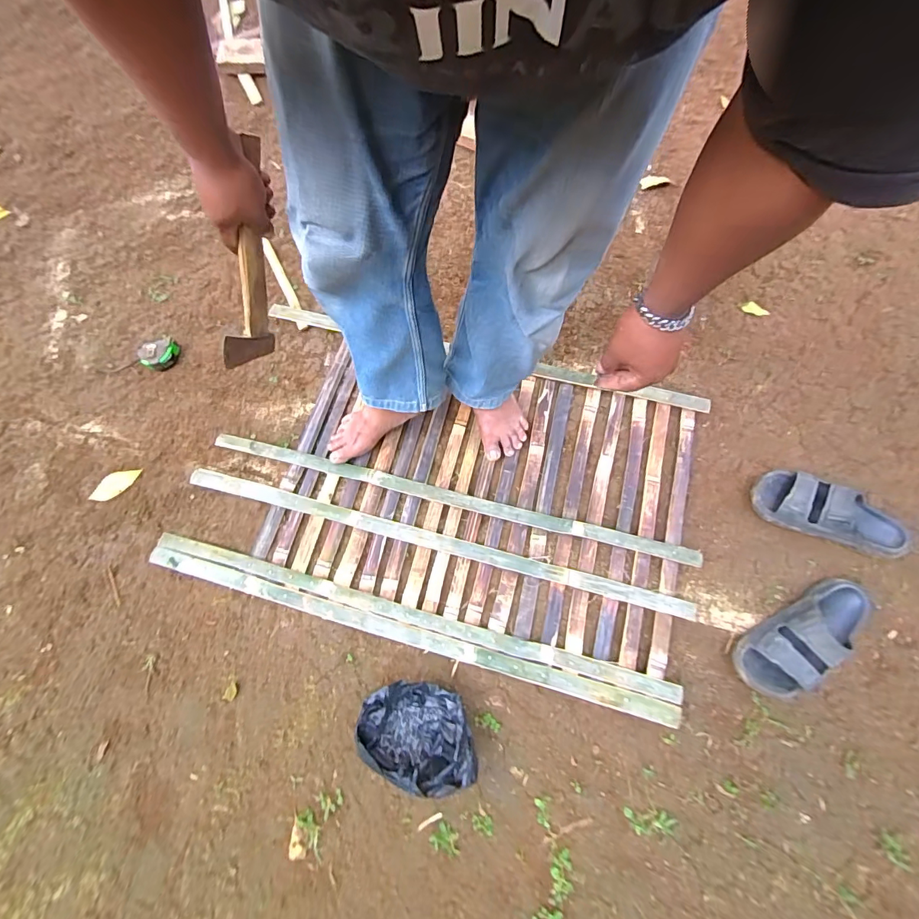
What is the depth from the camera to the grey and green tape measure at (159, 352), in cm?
105.5
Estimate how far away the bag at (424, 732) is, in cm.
73.3
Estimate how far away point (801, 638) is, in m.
0.74
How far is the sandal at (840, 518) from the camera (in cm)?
85.5
